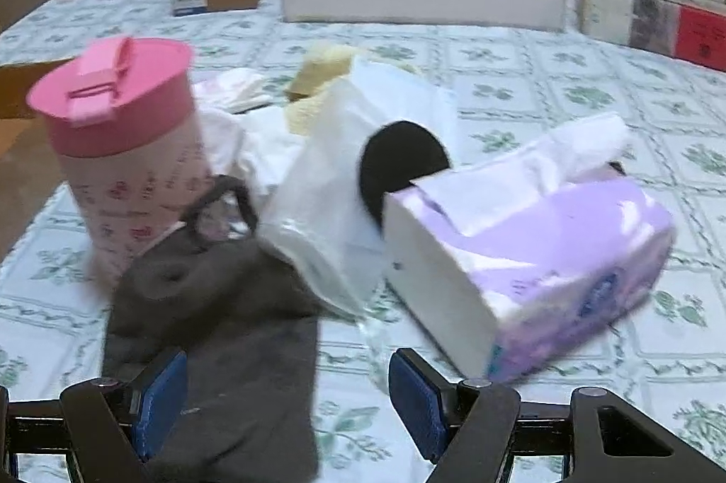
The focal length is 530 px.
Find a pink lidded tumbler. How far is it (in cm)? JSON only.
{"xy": [127, 153], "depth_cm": 25.2}
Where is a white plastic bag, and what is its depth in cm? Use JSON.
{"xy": [340, 182], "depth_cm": 30.9}
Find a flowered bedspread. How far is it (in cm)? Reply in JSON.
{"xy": [715, 182], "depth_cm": 33.1}
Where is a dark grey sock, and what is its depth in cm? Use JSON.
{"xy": [219, 330], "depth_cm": 27.6}
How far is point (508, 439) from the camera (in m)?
0.07
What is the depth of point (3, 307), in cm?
31.8
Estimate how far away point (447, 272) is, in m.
0.23
